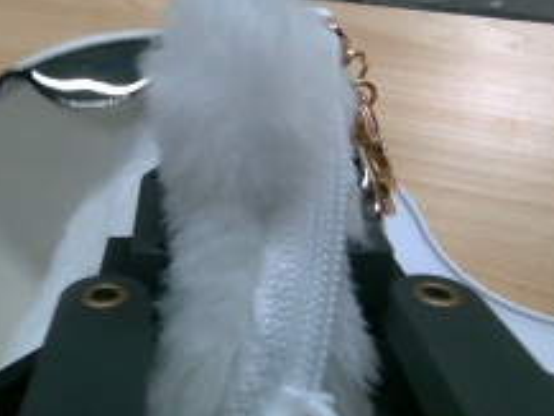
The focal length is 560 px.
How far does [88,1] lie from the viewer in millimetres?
362

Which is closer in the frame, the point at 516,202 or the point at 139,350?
the point at 139,350

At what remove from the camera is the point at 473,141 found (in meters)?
0.28

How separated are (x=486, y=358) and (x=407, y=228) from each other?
0.17 meters

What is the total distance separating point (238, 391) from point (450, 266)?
169 mm

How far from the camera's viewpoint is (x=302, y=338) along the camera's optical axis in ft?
0.25

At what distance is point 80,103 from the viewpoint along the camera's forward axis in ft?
0.46

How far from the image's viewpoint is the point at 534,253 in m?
0.24

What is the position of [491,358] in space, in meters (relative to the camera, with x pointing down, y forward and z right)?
(0.017, 0.067, 0.023)

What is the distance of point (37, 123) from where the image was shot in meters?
0.15

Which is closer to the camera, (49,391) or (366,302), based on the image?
(49,391)

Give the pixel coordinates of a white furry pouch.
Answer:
(254, 128)

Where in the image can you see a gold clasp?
[368,136]

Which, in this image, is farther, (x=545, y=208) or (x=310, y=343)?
(x=545, y=208)

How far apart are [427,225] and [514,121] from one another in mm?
81

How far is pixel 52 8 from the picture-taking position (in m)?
0.36

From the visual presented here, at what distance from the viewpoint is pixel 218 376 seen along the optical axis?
72mm

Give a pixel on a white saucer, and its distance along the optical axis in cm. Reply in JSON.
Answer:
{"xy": [547, 338], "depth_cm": 21.1}

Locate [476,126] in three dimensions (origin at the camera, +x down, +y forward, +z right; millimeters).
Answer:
(-40, 287, 96)

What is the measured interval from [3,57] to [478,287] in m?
0.30
